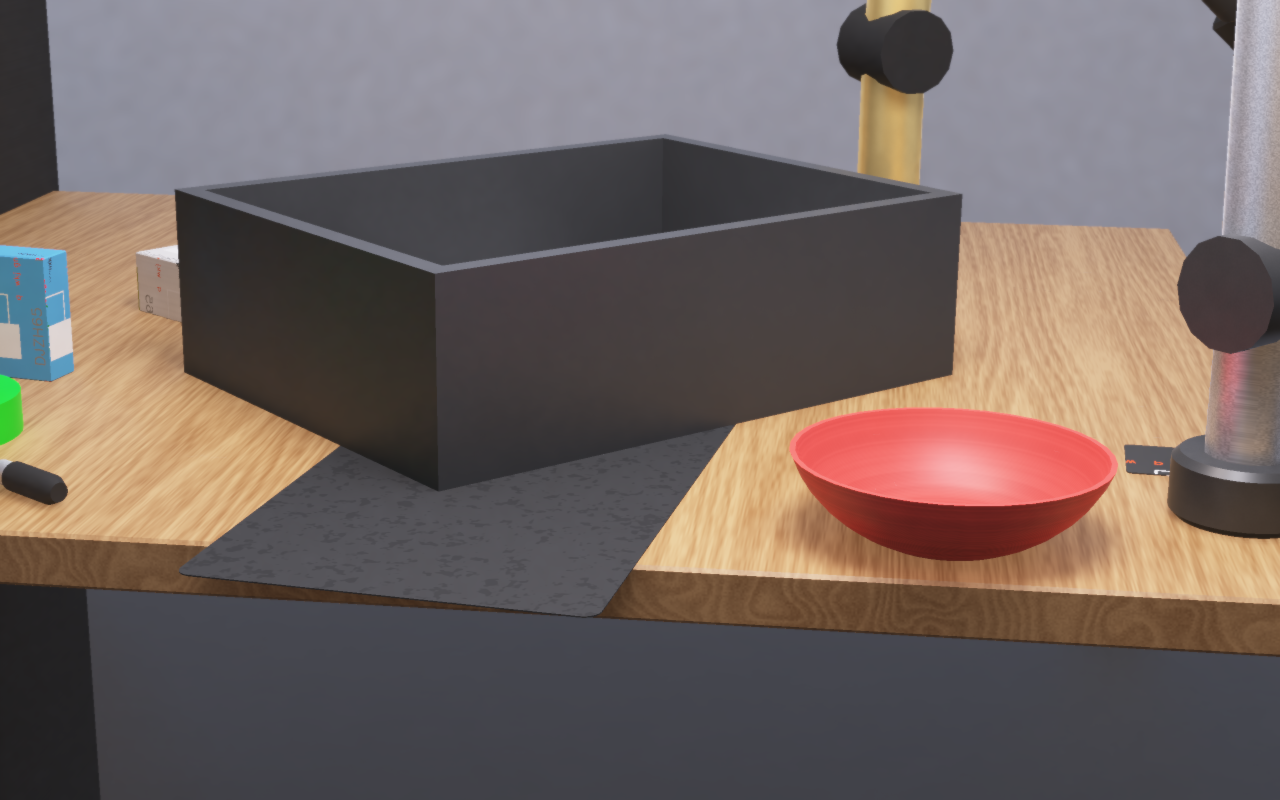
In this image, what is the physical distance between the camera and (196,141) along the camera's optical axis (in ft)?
13.581

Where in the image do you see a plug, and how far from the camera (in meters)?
(32, 482), 1.076 meters

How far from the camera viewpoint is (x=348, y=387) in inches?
45.84

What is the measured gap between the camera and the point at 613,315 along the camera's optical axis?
115.5 cm

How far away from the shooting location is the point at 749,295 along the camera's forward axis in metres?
1.216

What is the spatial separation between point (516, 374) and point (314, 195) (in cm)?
29.4

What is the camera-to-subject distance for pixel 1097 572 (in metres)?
1.002

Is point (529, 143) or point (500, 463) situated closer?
point (500, 463)

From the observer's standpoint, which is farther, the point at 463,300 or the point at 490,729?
the point at 490,729

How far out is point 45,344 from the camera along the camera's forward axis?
1.301 m

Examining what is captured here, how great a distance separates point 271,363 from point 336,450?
0.091m

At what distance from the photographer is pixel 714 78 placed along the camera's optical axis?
419.6cm

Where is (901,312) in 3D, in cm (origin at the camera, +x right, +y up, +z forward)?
(16.6, 5.5, 130.2)

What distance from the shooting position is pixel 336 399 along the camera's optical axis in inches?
46.36

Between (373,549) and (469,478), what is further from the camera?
(469,478)

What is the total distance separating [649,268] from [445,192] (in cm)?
29.1

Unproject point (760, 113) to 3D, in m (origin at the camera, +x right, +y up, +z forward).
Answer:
(0.248, 0.589, 4.224)

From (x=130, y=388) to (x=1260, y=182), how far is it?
694 mm
